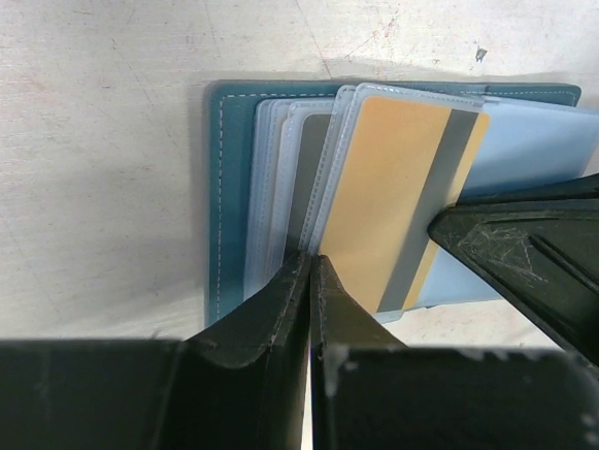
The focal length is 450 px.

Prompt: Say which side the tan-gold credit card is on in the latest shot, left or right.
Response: Right.

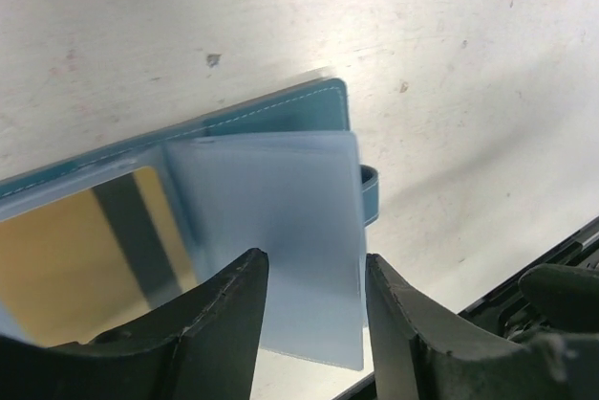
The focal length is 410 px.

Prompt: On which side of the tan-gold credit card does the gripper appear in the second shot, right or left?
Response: Right.

